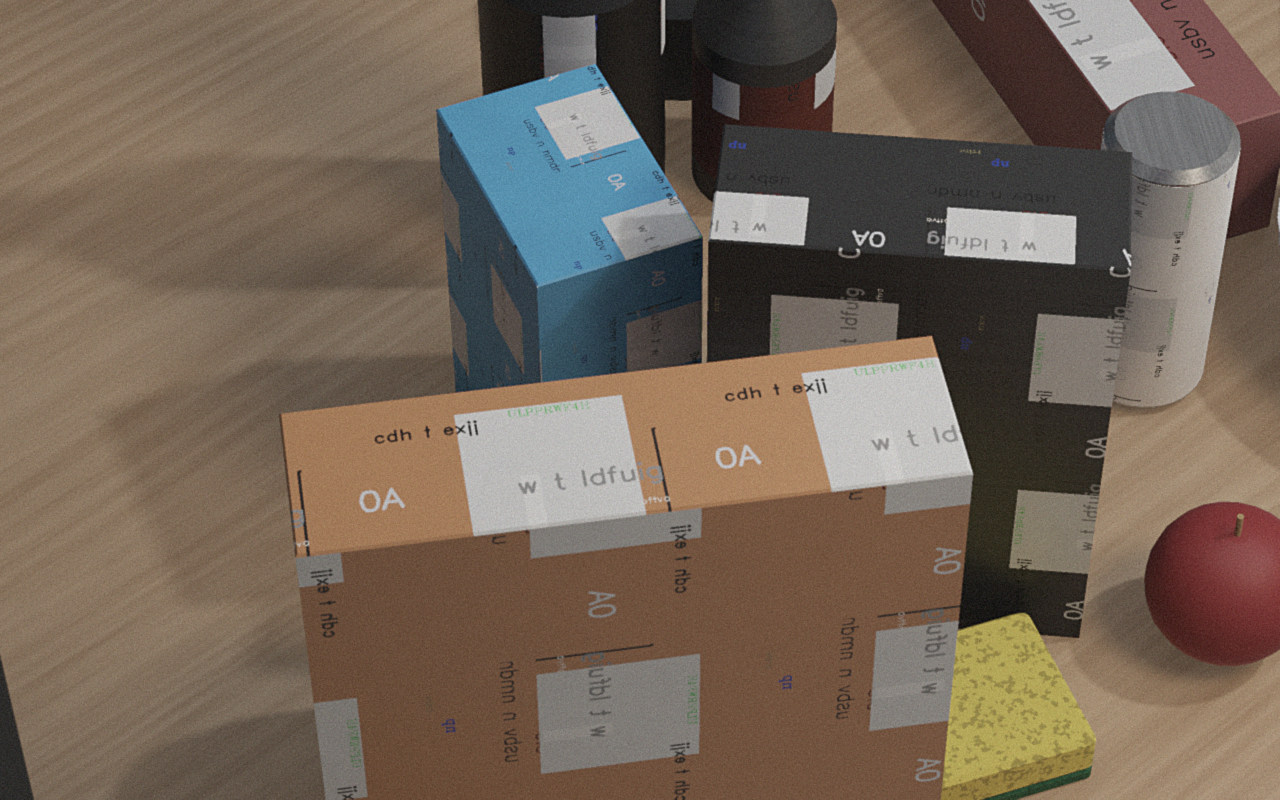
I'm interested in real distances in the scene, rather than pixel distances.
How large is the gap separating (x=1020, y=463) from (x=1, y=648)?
0.400 metres

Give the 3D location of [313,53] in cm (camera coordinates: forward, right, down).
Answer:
(155.2, -14.9, -15.8)

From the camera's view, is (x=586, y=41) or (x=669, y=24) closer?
(x=586, y=41)

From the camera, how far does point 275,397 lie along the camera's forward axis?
140.7 centimetres

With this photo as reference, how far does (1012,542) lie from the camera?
1279 mm

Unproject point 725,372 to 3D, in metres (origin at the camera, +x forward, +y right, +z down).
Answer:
(1.027, 0.026, -0.008)

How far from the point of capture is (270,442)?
139.0 cm

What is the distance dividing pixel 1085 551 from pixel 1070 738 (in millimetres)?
73

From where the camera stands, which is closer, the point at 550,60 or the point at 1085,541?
the point at 1085,541

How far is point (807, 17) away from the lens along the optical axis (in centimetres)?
141.5

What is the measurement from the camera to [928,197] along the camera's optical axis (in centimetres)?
119.3

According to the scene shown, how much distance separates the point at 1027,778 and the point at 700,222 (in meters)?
0.329

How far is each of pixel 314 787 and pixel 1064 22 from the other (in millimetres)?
469

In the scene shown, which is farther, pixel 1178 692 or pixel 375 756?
pixel 1178 692

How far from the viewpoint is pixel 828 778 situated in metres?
1.100

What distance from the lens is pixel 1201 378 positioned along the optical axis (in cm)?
141.0

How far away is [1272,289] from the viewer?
1445mm

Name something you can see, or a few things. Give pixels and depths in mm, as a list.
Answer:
- can (1172, 239): 1322 mm
